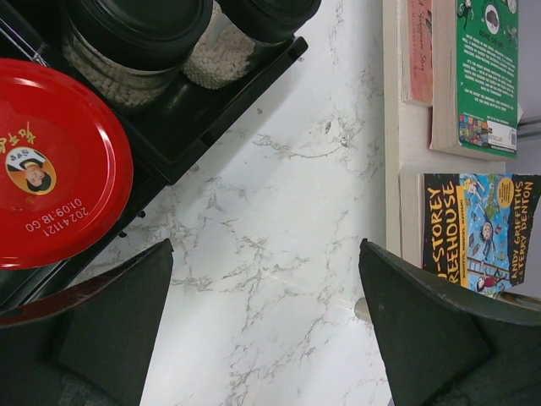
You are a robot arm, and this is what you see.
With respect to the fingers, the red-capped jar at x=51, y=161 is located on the left.
